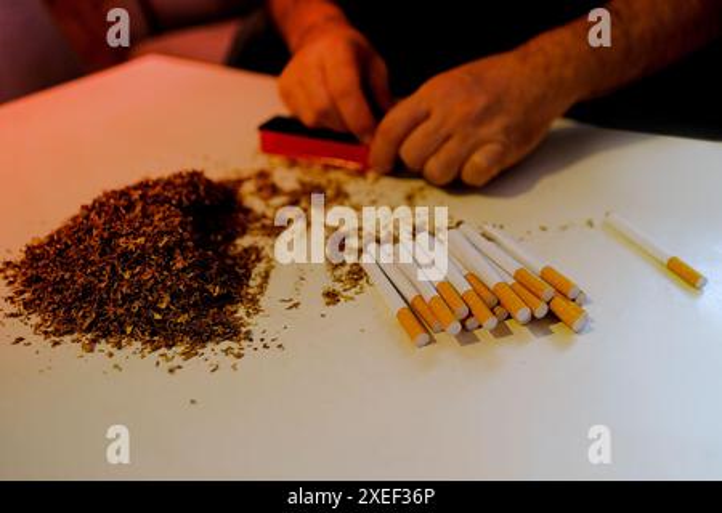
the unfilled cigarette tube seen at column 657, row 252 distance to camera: 536 millimeters.
